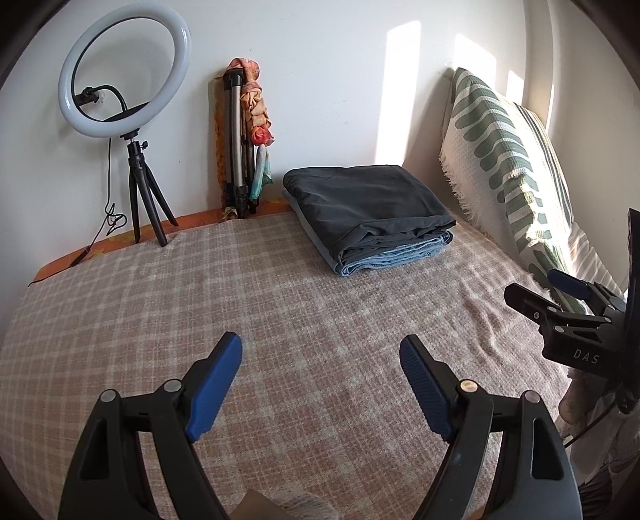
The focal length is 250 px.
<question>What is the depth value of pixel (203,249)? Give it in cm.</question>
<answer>37.8 centimetres</answer>
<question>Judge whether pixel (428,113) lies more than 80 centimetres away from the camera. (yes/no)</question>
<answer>no</answer>
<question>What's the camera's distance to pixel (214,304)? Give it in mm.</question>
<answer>296 millimetres</answer>
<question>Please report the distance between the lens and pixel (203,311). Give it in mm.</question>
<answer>286 millimetres</answer>
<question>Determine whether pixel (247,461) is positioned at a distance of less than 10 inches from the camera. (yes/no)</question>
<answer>yes</answer>
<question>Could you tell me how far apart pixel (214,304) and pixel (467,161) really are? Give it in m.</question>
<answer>0.631 metres</answer>
